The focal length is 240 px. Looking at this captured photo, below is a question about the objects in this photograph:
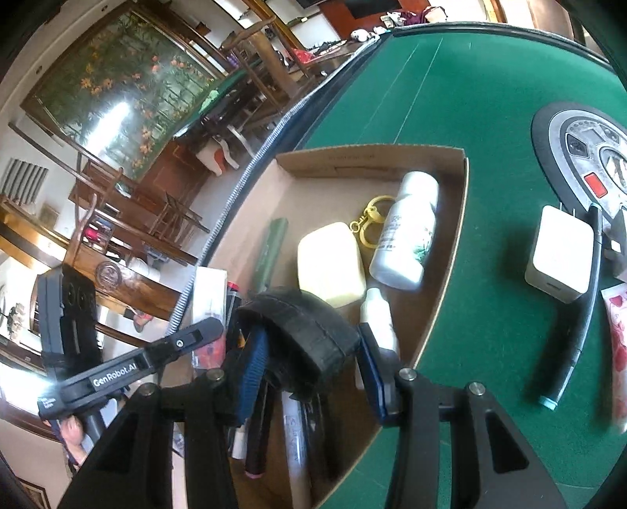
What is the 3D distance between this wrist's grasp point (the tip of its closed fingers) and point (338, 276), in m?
0.04

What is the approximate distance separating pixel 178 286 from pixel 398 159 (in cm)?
217.7

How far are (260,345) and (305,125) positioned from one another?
32.5 cm

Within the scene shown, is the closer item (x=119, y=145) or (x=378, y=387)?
(x=378, y=387)

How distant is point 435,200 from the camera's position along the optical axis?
13.4cm

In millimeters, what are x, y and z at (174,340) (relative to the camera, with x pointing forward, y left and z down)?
(137, 90, 51)

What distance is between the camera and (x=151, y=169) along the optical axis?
6.613 ft

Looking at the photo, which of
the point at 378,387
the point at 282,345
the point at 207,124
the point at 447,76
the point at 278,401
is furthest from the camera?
the point at 207,124

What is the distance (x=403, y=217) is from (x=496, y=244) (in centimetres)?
6.9

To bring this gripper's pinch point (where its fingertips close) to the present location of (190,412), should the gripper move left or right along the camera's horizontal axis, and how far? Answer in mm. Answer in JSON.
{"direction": "left", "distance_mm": 37}

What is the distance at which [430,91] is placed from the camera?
0.692ft

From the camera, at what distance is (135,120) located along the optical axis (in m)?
1.77

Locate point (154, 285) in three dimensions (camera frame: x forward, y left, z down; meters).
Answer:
(0.704, 0.534, 0.074)

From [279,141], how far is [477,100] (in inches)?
10.81

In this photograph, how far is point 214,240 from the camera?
0.29m

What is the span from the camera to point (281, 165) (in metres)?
0.25

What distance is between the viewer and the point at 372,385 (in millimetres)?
76

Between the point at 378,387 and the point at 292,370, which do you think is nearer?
the point at 378,387

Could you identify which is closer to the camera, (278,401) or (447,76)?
(278,401)

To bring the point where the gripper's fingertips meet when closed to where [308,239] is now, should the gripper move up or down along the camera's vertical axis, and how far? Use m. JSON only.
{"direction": "up", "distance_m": 0.054}

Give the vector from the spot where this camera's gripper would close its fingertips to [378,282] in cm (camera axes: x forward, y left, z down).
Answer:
(2.9, -4.4, -2.4)

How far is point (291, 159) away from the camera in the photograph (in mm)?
231

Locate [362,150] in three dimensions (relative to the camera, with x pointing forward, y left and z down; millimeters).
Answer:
(175, -41, -90)

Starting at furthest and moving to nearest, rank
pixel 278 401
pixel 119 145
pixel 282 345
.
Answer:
pixel 119 145 → pixel 278 401 → pixel 282 345

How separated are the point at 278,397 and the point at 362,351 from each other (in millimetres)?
99

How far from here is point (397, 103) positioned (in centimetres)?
23.2

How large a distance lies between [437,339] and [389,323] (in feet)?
0.11
